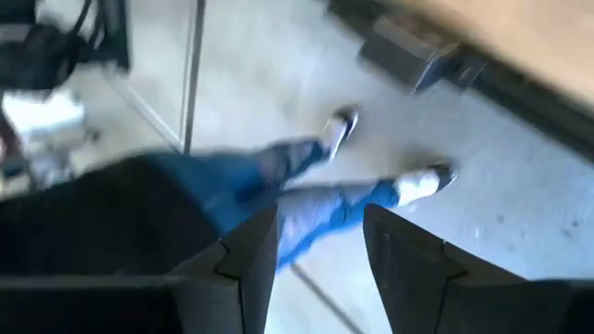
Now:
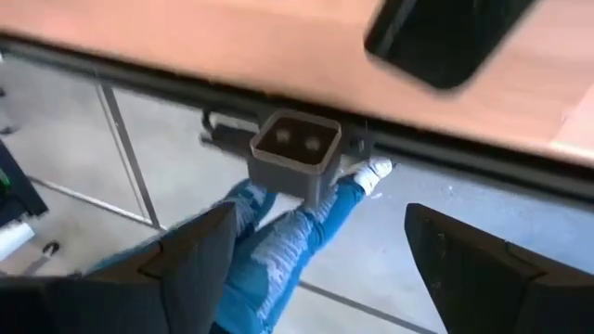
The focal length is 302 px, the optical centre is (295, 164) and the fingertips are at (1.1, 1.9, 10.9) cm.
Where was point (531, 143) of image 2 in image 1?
out of view
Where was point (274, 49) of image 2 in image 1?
out of view
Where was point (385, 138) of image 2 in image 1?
[490, 74]
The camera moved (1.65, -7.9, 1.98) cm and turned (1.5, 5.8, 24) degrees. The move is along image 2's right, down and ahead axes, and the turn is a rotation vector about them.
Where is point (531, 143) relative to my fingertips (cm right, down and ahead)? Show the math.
Same point in image 1: out of view, so can't triangulate
Depth by eye ≈ 16.0 cm
Right of the camera = (x - centre x) × depth / focal length = (531 - 295) × 16.0 / 302 = 12.5 cm
Down from the camera = (y - centre y) × depth / focal length = (143 - 164) × 16.0 / 302 = -1.1 cm
From the fingertips = (right, down, depth) - fingertips = (12.5, -1.1, 16.0) - (1.1, 1.9, 10.9) = (11.4, -3.0, 5.1) cm
Between the fingers? no
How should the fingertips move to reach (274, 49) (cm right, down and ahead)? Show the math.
Same point in image 1: out of view, so can't triangulate
Depth by eye ≈ 18.4 cm
Right of the camera = (x - centre x) × depth / focal length = (274 - 295) × 18.4 / 302 = -1.3 cm
Down from the camera = (y - centre y) × depth / focal length = (49 - 164) × 18.4 / 302 = -7.0 cm
From the fingertips = (right, down, depth) - fingertips = (-1.3, -7.0, 18.4) - (1.1, 1.9, 10.9) = (-2.4, -8.9, 7.5) cm
Between the fingers? no
